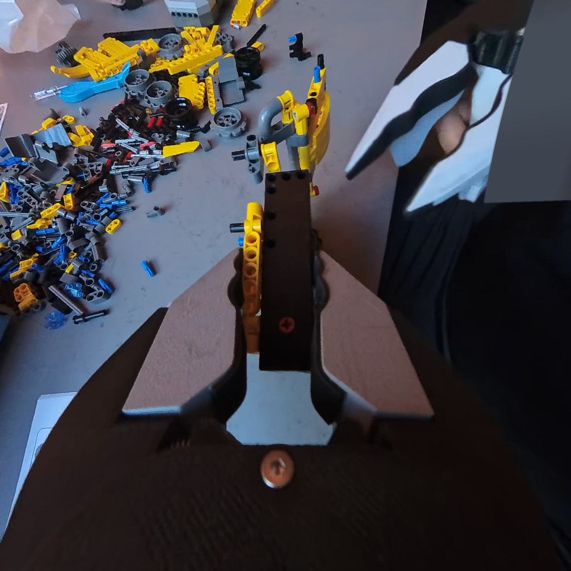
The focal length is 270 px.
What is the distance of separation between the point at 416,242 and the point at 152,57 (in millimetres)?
402

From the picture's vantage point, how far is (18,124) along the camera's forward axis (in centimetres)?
32.2

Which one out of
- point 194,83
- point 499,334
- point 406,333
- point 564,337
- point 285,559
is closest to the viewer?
point 285,559

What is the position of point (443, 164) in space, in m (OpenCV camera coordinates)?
(0.086, -0.066, 0.148)

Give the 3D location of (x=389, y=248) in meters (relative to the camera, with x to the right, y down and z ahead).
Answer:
(0.135, -0.048, 0.354)

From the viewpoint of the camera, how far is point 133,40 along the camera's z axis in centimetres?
37.0

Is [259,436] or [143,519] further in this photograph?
[259,436]

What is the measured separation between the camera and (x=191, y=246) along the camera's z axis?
247 mm

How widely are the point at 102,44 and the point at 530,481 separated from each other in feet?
2.123

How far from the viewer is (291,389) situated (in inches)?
7.86

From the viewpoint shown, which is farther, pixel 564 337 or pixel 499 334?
pixel 499 334

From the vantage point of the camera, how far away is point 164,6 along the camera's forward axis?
0.395m

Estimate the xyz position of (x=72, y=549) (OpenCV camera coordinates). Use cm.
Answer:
(-3.2, 3.9, 4.2)

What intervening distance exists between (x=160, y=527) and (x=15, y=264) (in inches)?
12.15

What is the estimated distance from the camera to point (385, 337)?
83 mm

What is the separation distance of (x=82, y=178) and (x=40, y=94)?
169 millimetres

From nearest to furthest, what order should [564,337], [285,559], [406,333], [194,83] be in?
[285,559], [406,333], [564,337], [194,83]

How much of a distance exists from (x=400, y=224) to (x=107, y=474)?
0.376 m

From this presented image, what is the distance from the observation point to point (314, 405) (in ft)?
0.263

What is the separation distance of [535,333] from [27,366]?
1.273 feet

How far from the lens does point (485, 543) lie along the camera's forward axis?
4.3 cm

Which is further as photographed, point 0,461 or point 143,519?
point 0,461

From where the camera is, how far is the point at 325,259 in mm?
120
